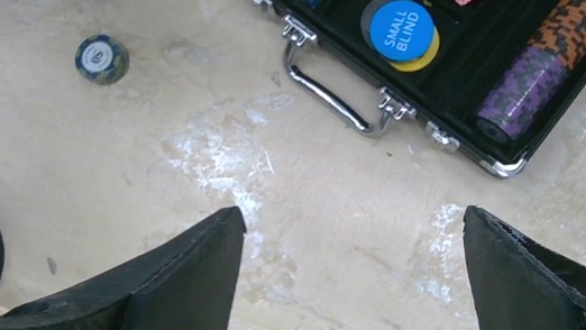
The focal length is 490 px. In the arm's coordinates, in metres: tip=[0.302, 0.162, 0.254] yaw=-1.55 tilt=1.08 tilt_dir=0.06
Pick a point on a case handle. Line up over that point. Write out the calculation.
Case handle: pixel (299, 34)
Spot straight below the gripper: (375, 274)
Error right in the image ≈ -0.055 m
Error up in the image ≈ 0.178 m
Image right, in the arm's axes = (cos(yaw), sin(yaw)) = (cos(-1.55), sin(-1.55)) = (0.021, -1.000)
Image up, in the arm's axes = (-sin(yaw), cos(yaw)) = (1.000, 0.021)
Move = error right × image right + error up × image up = -0.055 × (0.021, -1.000) + 0.178 × (1.000, 0.021) = (0.177, 0.059) m
New position = tip + move = (0.302, 0.162) + (0.177, 0.059) = (0.479, 0.221) m
Distance to move = √(0.177² + 0.059²) = 0.187 m
Lined up before moving (within 0.02 m)? 0.187 ≥ 0.02, so no
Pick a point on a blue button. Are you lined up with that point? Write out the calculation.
Blue button: pixel (401, 26)
Spot straight below the gripper: (375, 274)
Error right in the image ≈ 0.024 m
Error up in the image ≈ 0.187 m
Image right, in the arm's axes = (cos(yaw), sin(yaw)) = (cos(-1.55), sin(-1.55)) = (0.021, -1.000)
Image up, in the arm's axes = (-sin(yaw), cos(yaw)) = (1.000, 0.021)
Move = error right × image right + error up × image up = 0.024 × (0.021, -1.000) + 0.187 × (1.000, 0.021) = (0.188, -0.020) m
New position = tip + move = (0.302, 0.162) + (0.188, -0.020) = (0.490, 0.142) m
Distance to move = √(0.188² + (-0.020)²) = 0.189 m
Lined up (within 0.02 m)? 0.189 ≥ 0.02, so no
